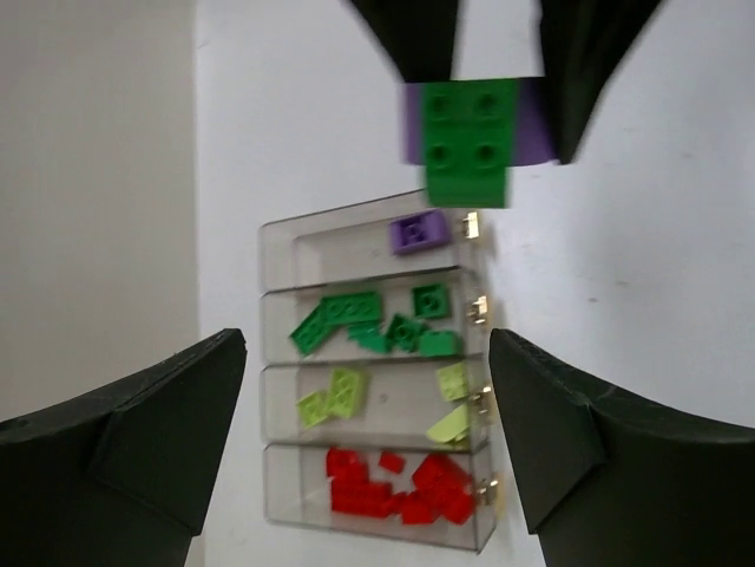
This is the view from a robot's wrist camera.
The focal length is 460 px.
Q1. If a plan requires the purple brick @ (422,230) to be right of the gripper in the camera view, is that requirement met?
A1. Yes

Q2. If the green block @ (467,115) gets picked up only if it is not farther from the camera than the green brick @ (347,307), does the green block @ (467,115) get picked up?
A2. Yes

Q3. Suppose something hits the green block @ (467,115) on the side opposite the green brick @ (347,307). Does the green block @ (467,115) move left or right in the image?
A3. Left

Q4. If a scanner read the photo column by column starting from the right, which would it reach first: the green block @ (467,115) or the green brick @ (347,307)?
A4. The green block

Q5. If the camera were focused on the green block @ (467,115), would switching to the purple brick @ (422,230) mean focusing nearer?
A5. No

